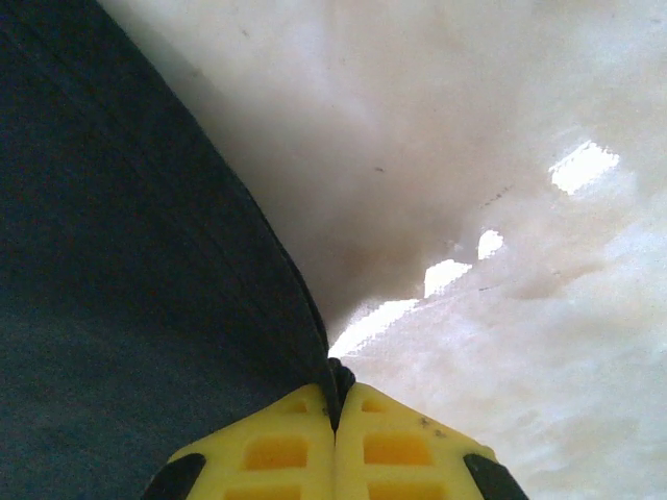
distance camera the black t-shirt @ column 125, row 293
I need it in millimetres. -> about 116mm
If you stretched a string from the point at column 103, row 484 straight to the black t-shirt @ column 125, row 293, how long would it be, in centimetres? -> about 9.2cm
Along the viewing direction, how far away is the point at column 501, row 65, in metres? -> about 0.083m
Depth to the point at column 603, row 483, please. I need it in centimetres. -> about 12.9cm
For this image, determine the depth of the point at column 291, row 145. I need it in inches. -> about 3.7in
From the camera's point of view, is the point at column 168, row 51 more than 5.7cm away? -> yes
